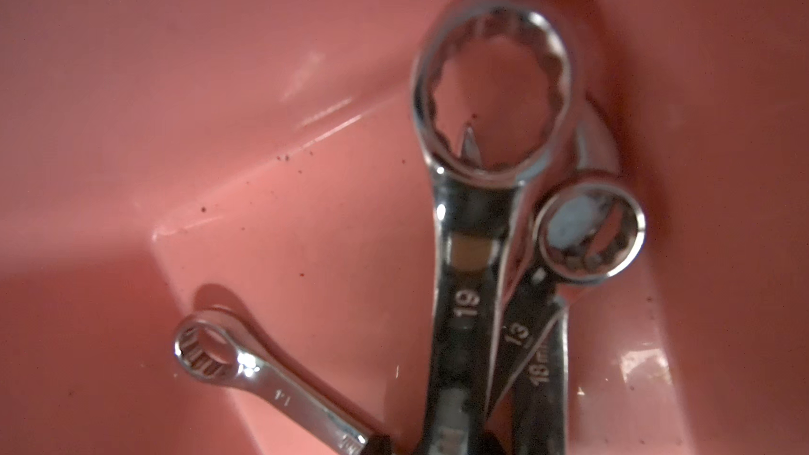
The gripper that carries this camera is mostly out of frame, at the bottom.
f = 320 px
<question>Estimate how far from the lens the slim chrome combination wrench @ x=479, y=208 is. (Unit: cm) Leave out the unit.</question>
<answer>6.4</answer>
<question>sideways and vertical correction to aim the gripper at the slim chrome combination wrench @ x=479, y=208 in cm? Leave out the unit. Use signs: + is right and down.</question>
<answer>(0.9, -6.9)</answer>
